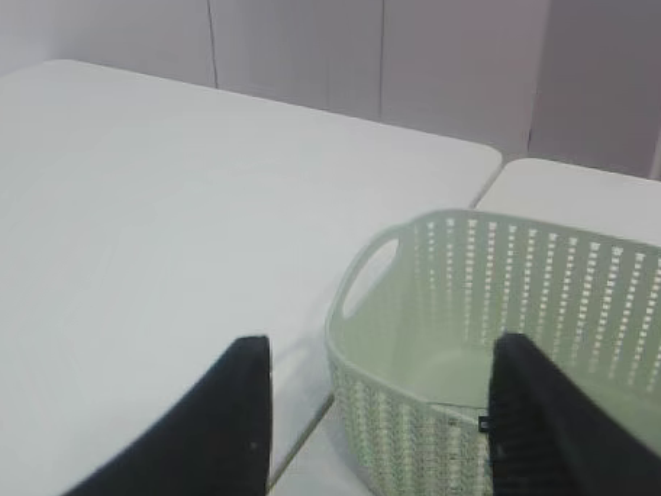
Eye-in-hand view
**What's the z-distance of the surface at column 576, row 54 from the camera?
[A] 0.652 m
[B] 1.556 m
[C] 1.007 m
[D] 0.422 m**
[B]

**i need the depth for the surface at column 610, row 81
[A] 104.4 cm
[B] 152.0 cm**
[B]

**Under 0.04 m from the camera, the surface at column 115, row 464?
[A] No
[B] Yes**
[A]

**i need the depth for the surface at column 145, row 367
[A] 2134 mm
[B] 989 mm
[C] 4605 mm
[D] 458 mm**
[D]

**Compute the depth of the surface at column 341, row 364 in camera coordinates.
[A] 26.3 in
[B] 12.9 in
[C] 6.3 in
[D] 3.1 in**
[B]

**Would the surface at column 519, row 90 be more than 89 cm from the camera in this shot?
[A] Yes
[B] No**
[A]

